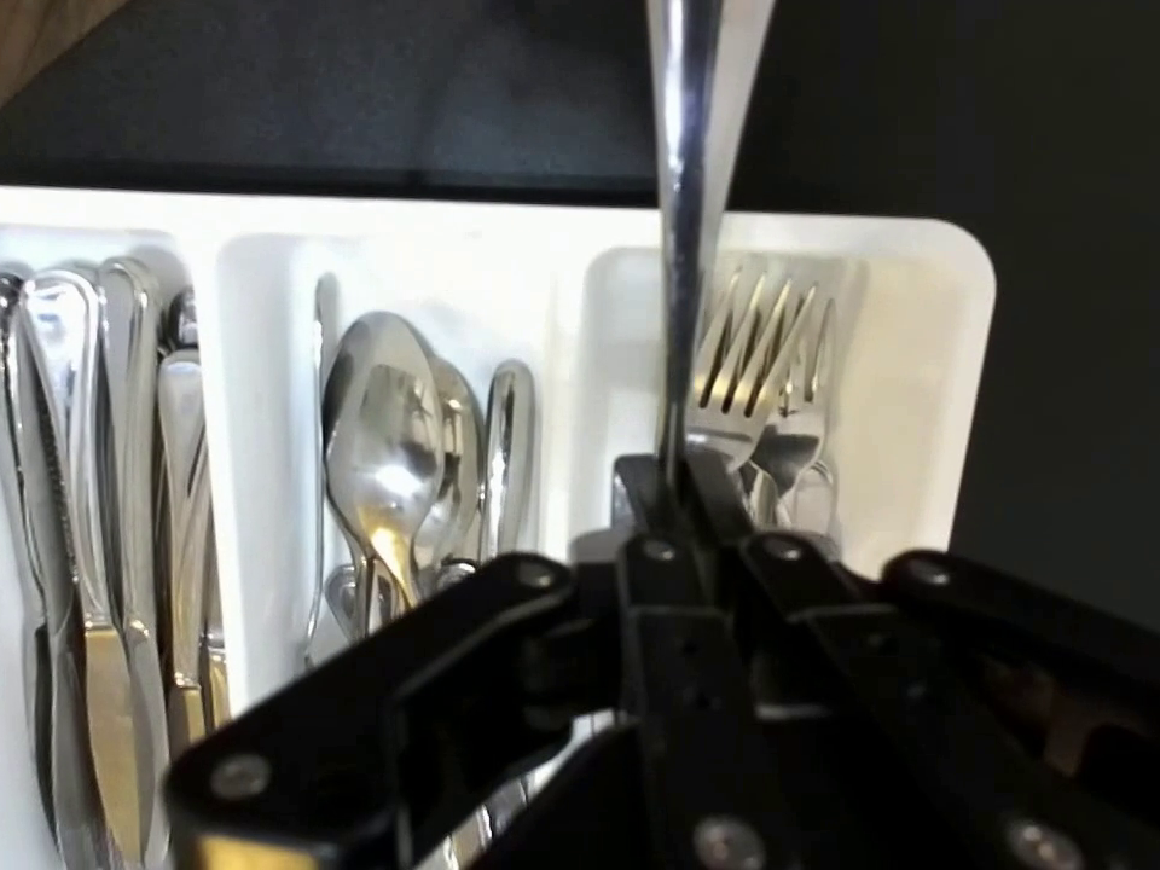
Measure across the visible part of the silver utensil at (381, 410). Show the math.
Physical size: about 8.3 cm
Edges: (379, 312), (386, 580)
Size in the image = sqrt((386 - 379)^2 + (580 - 312)^2) = 268 px
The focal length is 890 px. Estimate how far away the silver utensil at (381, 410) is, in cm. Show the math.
Depth = focal length * physical size / size in the image = 890 * 8.3 / 268 = 27.6 cm
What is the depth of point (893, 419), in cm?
24.7
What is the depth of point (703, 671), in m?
0.094
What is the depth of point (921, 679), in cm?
9.2
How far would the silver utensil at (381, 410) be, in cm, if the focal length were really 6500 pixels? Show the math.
Depth = focal length * physical size / size in the image = 6500 * 8.3 / 268 = 201.3 cm
